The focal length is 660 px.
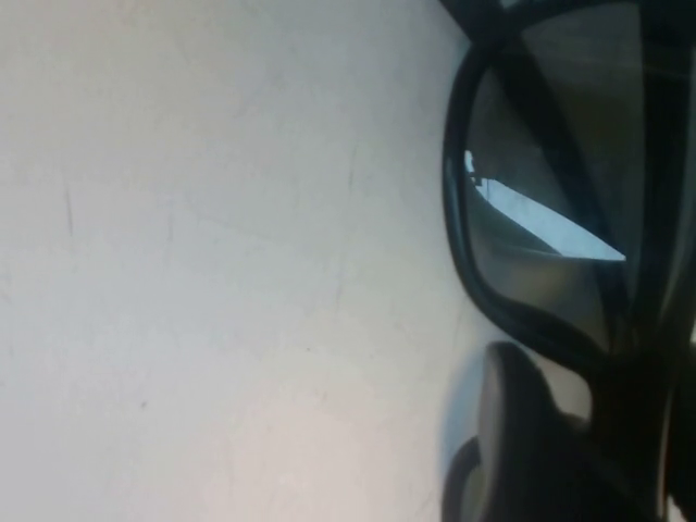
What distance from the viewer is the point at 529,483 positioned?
0.238 ft

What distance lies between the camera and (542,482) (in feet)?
0.239

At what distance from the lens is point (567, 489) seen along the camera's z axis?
7.1 cm

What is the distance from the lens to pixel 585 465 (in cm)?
7.7

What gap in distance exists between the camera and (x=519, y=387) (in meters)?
0.097

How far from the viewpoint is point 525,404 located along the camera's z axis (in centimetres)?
9.2

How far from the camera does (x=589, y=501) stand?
2.70 inches

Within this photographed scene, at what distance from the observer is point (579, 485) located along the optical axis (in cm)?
7.2

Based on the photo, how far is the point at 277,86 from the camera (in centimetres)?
13.1
